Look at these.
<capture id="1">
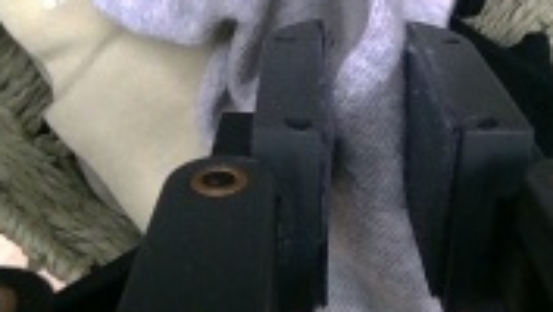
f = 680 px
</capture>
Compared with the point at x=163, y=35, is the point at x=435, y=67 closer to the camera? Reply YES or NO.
YES
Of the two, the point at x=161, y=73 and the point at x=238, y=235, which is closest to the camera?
The point at x=238, y=235
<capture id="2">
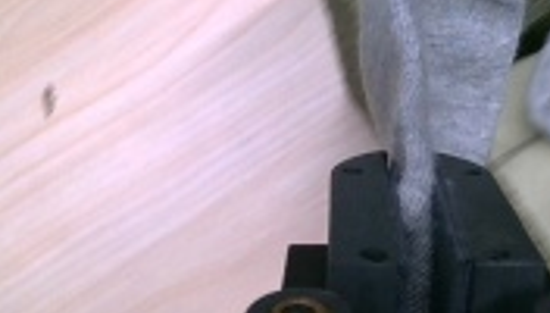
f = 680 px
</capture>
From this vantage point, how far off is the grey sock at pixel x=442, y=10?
14.7cm
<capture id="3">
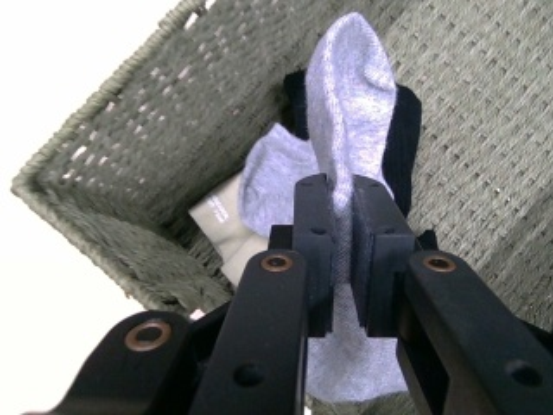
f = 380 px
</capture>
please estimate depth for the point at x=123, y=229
20.4cm
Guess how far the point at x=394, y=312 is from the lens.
8.5cm
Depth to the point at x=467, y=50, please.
26.8cm
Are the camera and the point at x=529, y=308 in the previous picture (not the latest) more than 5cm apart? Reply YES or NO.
YES
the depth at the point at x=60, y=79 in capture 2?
35.9cm
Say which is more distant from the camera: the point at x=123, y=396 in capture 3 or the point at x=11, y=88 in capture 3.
The point at x=11, y=88 in capture 3
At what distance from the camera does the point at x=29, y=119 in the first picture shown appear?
20.9cm
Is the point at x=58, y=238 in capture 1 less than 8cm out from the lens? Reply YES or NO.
NO
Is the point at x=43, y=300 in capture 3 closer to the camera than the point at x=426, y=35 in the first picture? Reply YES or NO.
NO
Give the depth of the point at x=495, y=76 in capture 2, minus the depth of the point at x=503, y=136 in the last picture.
-11.0cm
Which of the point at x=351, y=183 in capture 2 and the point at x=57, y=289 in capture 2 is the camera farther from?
The point at x=57, y=289 in capture 2
